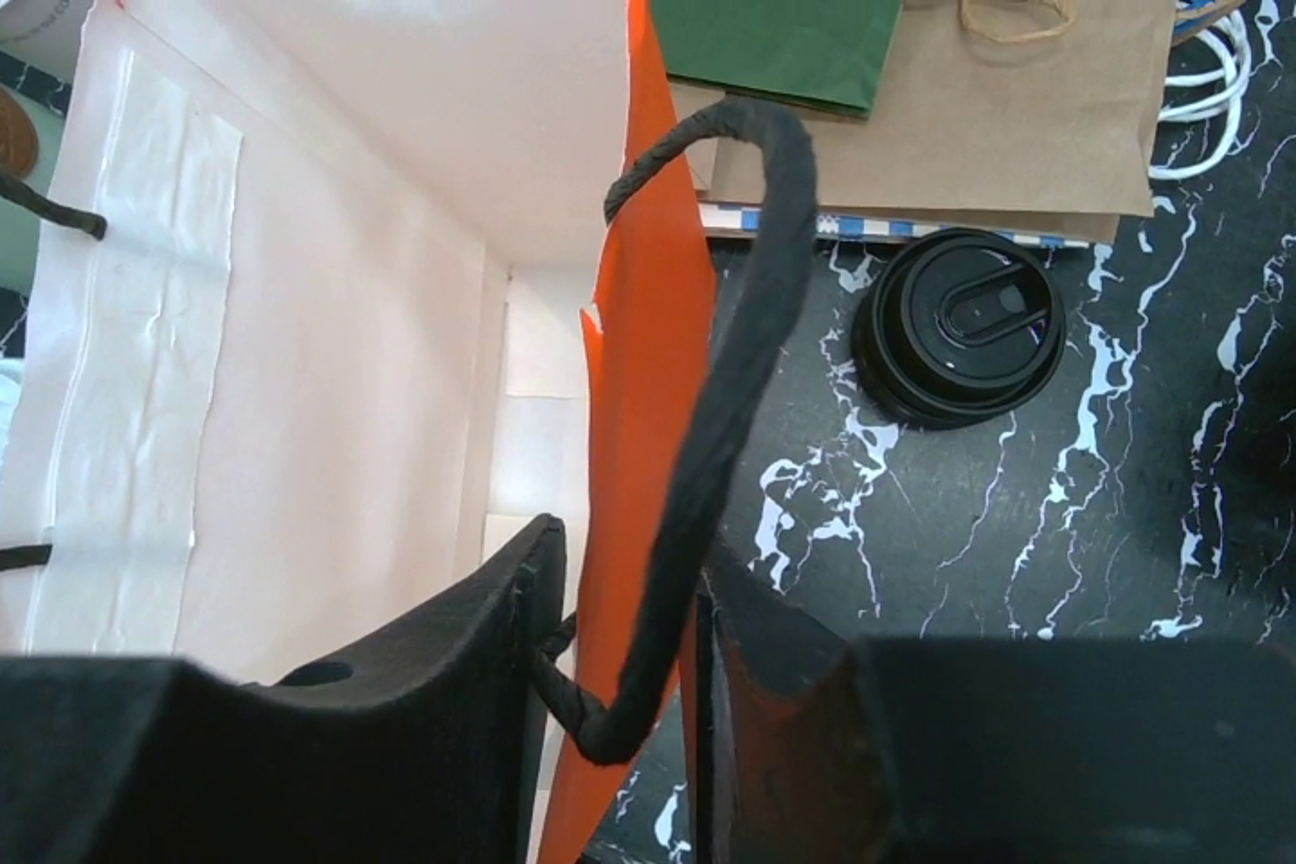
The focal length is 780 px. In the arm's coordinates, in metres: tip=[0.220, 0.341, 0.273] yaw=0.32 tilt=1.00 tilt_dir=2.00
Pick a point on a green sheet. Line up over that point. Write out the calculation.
Green sheet: at (778, 49)
Spot straight below the gripper: (718, 532)
Offset right in the image ≈ 0.037 m
Offset up in the image ≈ 0.223 m
Image right, in the arm's axes = (cos(yaw), sin(yaw)) = (cos(0.32), sin(0.32)) = (0.949, 0.315)
Image up, in the arm's axes = (-sin(yaw), cos(yaw)) = (-0.315, 0.949)
Move = offset right · image right + offset up · image up = 0.037 · (0.949, 0.315) + 0.223 · (-0.315, 0.949) = (-0.035, 0.223) m
Goal = tip + move = (0.220, 0.341) + (-0.035, 0.223) = (0.185, 0.564) m
Length of the move = √((-0.035)² + 0.223²) = 0.226 m
Lined up before the move (within 0.02 m)? 0.226 ≥ 0.02, so no
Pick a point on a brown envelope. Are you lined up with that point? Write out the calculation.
Brown envelope: at (1010, 126)
Spot straight below the gripper: (718, 532)
Offset right in the image ≈ 0.139 m
Offset up in the image ≈ 0.180 m
Image right, in the arm's axes = (cos(yaw), sin(yaw)) = (cos(0.32), sin(0.32)) = (0.949, 0.315)
Image up, in the arm's axes = (-sin(yaw), cos(yaw)) = (-0.315, 0.949)
Move = offset right · image right + offset up · image up = 0.139 · (0.949, 0.315) + 0.180 · (-0.315, 0.949) = (0.075, 0.215) m
Goal = tip + move = (0.220, 0.341) + (0.075, 0.215) = (0.295, 0.556) m
Length of the move = √(0.075² + 0.215²) = 0.228 m
Lined up (within 0.02 m)? 0.228 ≥ 0.02, so no
